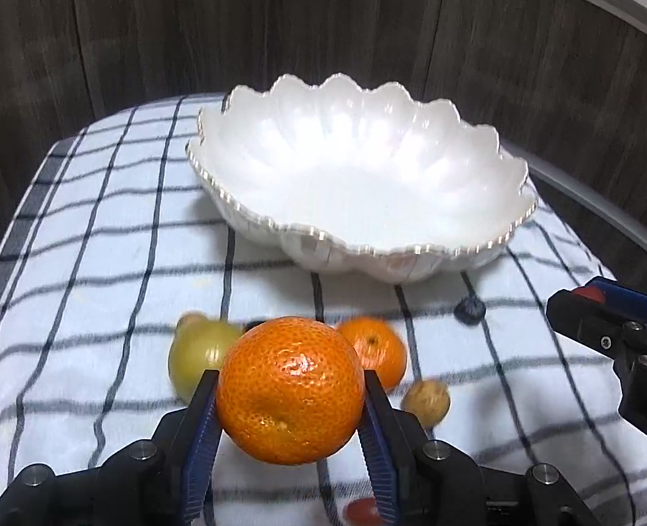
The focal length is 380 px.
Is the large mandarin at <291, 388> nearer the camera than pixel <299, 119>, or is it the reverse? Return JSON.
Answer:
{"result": "large mandarin at <291, 388>"}
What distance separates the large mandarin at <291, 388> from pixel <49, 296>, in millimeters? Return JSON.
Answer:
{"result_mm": 230}
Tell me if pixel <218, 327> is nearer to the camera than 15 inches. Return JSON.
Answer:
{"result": true}
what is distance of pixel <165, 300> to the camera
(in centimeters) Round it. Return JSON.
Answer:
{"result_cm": 24}
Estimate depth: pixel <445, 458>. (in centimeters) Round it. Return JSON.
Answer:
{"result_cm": 7}
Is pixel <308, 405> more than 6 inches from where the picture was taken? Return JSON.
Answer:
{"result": false}
